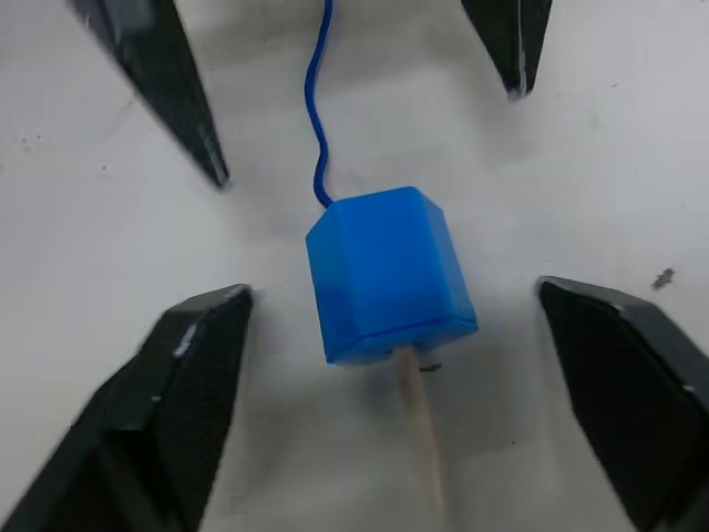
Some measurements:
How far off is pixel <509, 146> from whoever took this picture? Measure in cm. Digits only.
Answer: 11.7
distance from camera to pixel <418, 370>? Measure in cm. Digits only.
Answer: 9.5
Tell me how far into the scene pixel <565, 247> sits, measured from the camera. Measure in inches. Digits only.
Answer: 4.2
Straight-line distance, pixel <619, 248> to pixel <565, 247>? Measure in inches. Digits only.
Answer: 0.5
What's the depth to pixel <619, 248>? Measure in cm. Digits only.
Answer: 10.6
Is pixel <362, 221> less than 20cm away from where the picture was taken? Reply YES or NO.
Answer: YES
